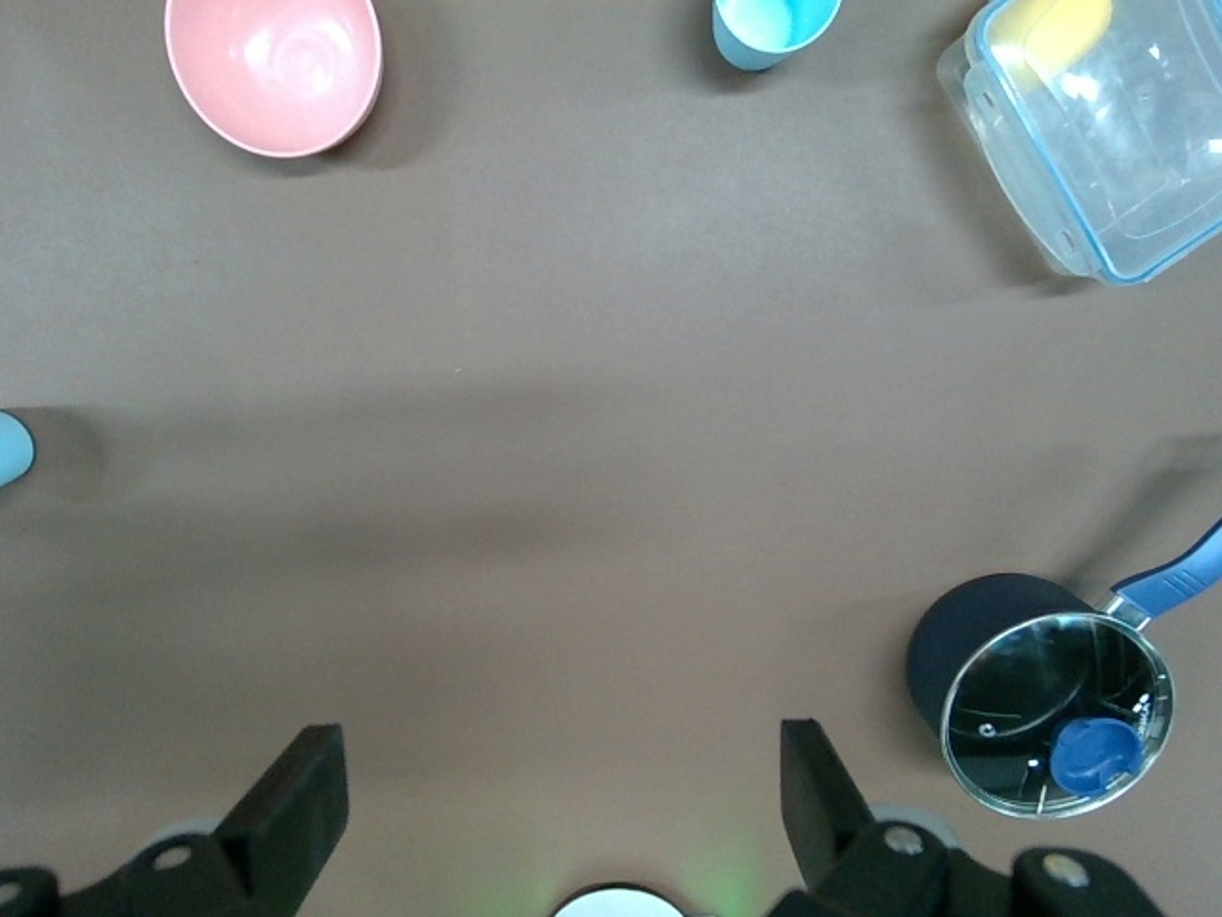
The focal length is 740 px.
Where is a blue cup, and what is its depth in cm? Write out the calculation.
Pixel: (14, 438)
Endpoints: (17, 421), (17, 478)
Span in pixels = 478 − 421 = 57 px
Real span ≈ 4.5 cm
Depth = focal length × real span / span in pixels = 740 × 4.5 / 57 = 58.4 cm
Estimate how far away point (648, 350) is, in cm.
55.9
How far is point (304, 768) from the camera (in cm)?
13.0
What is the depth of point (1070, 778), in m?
0.500
